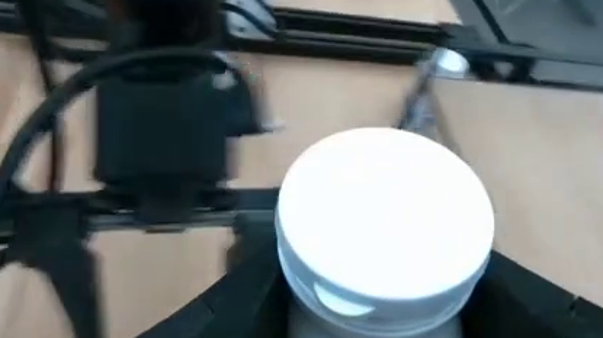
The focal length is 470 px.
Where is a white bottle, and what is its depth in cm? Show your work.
Position in the image: (385, 215)
Endpoints: (288, 280), (477, 280)
Size in pixels = 477 - 288 = 189 px
Physical size ≈ 3.0 cm
Depth = focal length * physical size / size in pixels = 470 * 3.0 / 189 = 7.5 cm
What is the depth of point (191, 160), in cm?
16.3
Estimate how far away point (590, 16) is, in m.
2.758
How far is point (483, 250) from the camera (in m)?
0.074
